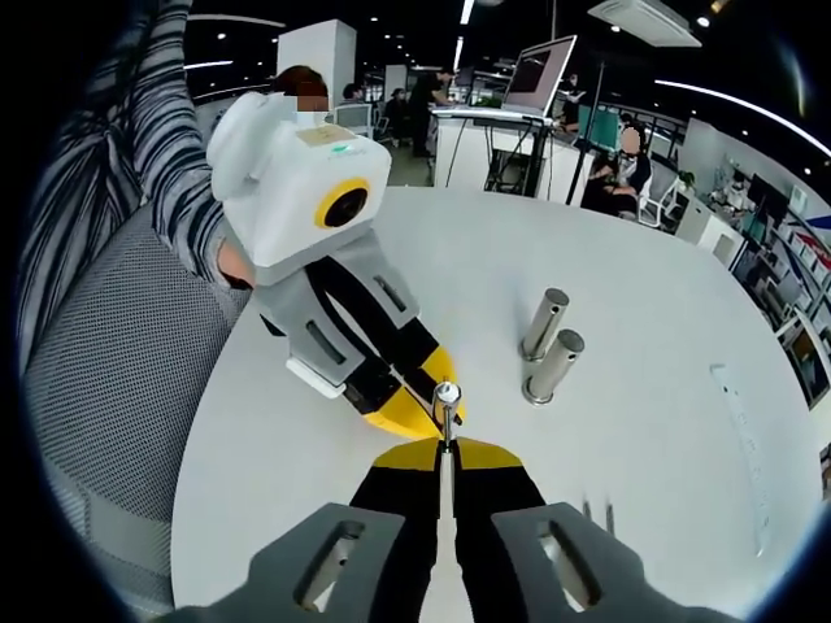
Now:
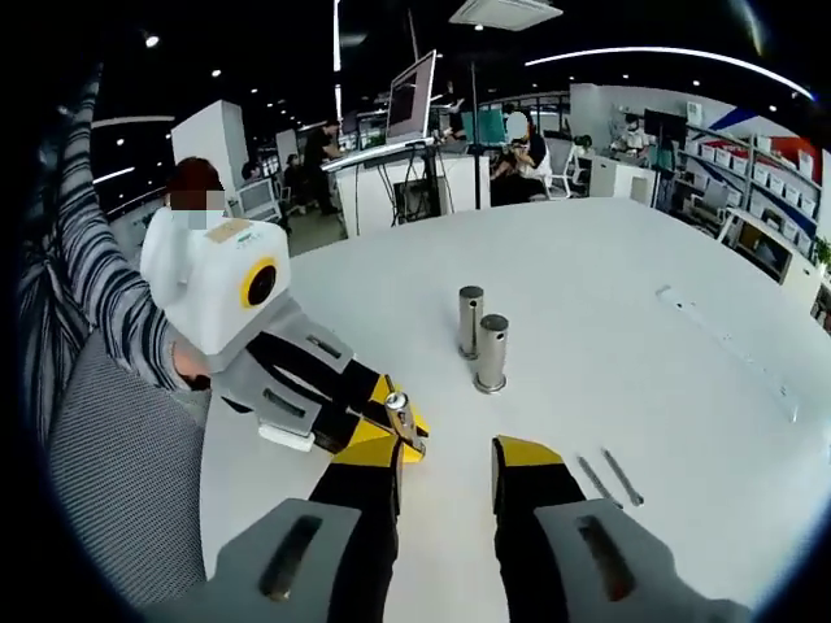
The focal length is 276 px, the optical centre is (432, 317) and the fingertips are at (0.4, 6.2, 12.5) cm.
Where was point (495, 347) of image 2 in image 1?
[561, 364]
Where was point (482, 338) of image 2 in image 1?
[552, 349]
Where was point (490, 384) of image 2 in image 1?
[536, 395]
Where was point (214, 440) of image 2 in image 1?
[236, 350]
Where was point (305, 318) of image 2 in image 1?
[381, 256]
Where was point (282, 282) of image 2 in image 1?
[369, 210]
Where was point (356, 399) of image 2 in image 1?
[405, 361]
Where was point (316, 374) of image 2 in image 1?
[371, 321]
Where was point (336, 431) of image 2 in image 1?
[371, 390]
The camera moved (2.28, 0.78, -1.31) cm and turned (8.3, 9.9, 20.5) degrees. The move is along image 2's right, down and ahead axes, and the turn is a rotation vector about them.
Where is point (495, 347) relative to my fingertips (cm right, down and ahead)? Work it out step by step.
Same point in image 1: (561, 364)
Lens distortion: too large to triangulate
Estimated depth ≈ 18.6 cm
Right of the camera = (x - centre x) · depth / focal length = (495 - 432) · 18.6 / 276 = 4.2 cm
Down from the camera = (y - centre y) · depth / focal length = (347 - 317) · 18.6 / 276 = 2.0 cm
Offset = (right, down, depth) - fingertips = (4.2, 2.0, 18.6) - (0.4, 6.2, 12.5) = (3.8, -4.2, 6.1) cm
Between the fingers? no
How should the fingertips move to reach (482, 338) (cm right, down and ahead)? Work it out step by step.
Same point in image 1: (552, 349)
Lens distortion: too large to triangulate
Estimated depth ≈ 18.9 cm
Right of the camera = (x - centre x) · depth / focal length = (482 - 432) · 18.9 / 276 = 3.4 cm
Down from the camera = (y - centre y) · depth / focal length = (338 - 317) · 18.9 / 276 = 1.4 cm
Offset = (right, down, depth) - fingertips = (3.4, 1.4, 18.9) - (0.4, 6.2, 12.5) = (3.0, -4.8, 6.4) cm
Between the fingers? no
